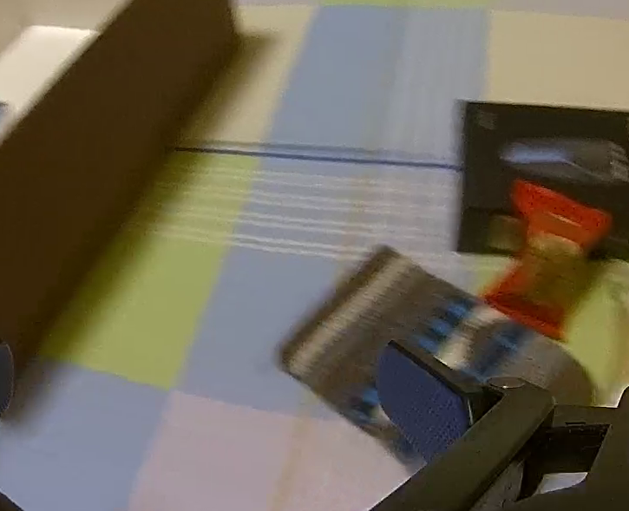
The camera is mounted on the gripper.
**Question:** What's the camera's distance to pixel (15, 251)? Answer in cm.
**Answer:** 31.0 centimeters

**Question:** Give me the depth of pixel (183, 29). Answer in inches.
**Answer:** 16.0 inches

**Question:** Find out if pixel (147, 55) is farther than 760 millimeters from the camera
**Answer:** Nope

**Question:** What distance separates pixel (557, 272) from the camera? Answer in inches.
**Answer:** 12.1 inches

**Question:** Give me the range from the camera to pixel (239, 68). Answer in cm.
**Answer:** 47.9 centimeters

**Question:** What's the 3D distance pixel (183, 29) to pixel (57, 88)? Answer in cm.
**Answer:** 12.7 centimeters

